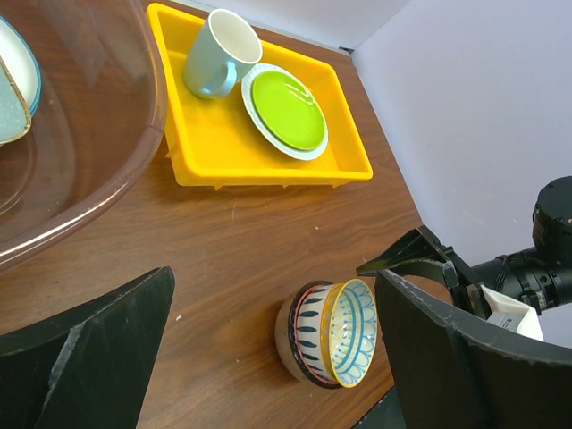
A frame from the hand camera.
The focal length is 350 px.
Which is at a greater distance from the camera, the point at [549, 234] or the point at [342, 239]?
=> point at [342, 239]
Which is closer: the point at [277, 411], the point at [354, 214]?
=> point at [277, 411]
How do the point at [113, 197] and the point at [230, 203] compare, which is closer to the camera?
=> point at [113, 197]
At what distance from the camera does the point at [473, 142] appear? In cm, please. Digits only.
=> 79.4
